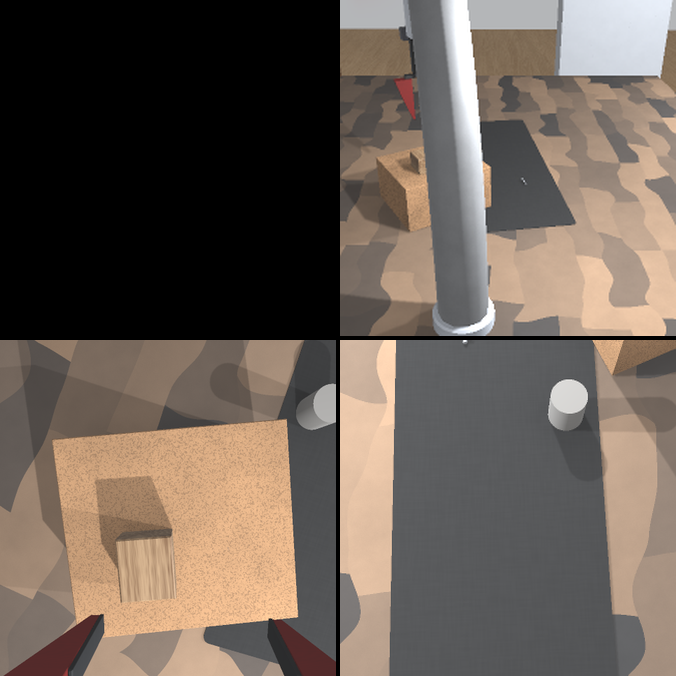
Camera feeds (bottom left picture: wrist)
Input: how far r the fingers from the cylinder at pixel (323,407)
Output: 23.9 cm.
Input: Determine whether the gripper is lined up with the block at pixel (146,565) to a tolerance of 1.5 cm.
Output: No.
Input: Going 3 cm along the direction the fingers point: short of the block at pixel (146,565) still?
Output: Yes.
